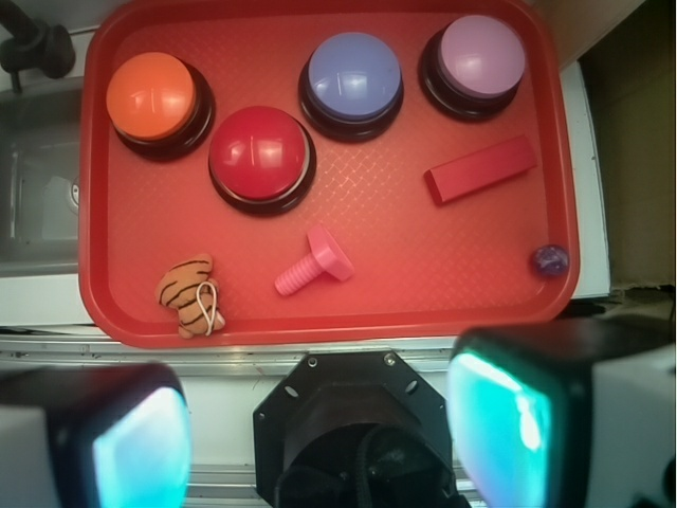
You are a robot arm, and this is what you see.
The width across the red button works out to 79 millimetres.
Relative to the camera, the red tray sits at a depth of 280 millimetres.
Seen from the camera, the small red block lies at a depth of 280 millimetres.
